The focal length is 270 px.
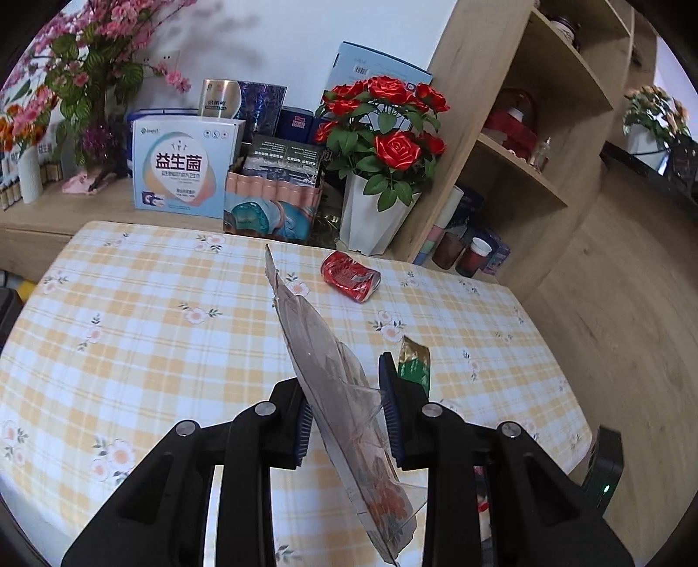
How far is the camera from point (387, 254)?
68.4cm

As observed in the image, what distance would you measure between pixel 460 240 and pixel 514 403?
0.47 m

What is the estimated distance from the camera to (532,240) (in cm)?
70.3

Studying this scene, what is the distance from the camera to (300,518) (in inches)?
7.88

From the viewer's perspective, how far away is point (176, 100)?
55.6 cm

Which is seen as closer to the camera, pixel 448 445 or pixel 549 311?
pixel 448 445

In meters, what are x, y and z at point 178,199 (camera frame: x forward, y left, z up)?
(0.527, 0.406, 0.217)

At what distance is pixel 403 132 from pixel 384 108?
0.06 meters

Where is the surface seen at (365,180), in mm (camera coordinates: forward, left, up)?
(520, -38, 225)

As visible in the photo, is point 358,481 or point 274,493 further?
point 274,493

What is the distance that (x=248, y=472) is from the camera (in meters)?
0.05

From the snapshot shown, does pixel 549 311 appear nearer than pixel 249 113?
No

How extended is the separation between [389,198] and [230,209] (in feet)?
1.05

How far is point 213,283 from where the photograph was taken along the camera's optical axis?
0.40 metres

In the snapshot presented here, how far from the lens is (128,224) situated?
423mm

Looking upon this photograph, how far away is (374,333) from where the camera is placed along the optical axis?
0.44m

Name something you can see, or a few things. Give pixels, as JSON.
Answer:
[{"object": "thin clear plastic sheet", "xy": [314, 349]}]

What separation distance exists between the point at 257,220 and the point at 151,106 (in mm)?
639
